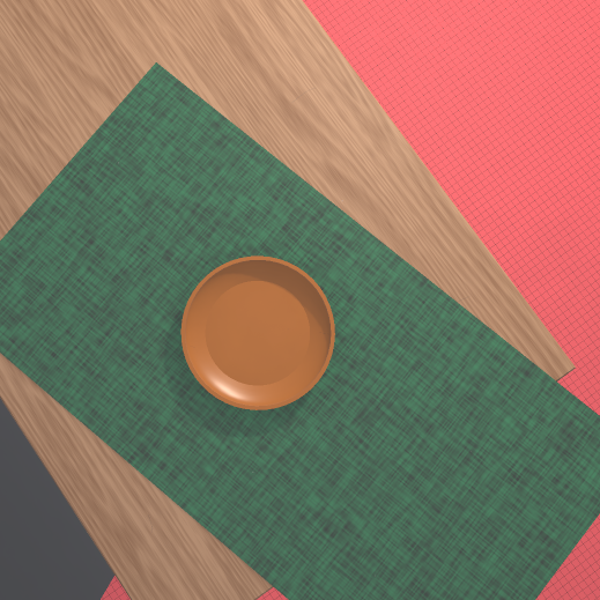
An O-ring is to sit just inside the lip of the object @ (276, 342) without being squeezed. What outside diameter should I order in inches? 5.9 in.
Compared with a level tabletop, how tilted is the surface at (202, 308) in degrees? 27 degrees.
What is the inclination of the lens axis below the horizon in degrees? 83 degrees.
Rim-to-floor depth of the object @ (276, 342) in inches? 0.6 in.
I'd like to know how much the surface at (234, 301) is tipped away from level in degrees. 0 degrees.
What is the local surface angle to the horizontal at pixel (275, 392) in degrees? 29 degrees.
